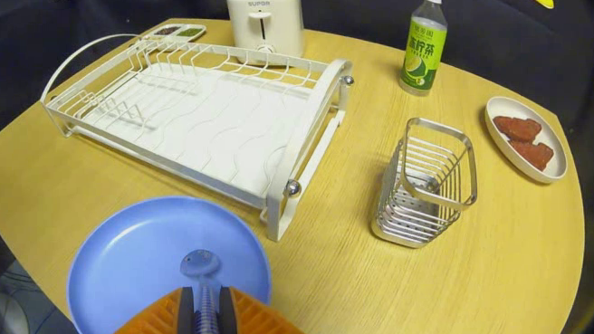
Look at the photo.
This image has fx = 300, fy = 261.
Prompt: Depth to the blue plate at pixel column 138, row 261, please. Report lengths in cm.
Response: Approximately 24.6 cm.

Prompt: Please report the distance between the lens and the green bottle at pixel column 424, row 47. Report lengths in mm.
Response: 406 mm or so.

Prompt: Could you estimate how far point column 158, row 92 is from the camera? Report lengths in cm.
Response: It's about 43.7 cm away.

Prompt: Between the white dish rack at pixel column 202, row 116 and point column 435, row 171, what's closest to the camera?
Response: I'd say point column 435, row 171.

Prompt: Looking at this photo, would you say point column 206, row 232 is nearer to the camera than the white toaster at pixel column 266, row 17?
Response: Yep

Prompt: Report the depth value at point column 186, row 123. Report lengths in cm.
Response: It's roughly 38.6 cm from the lens.

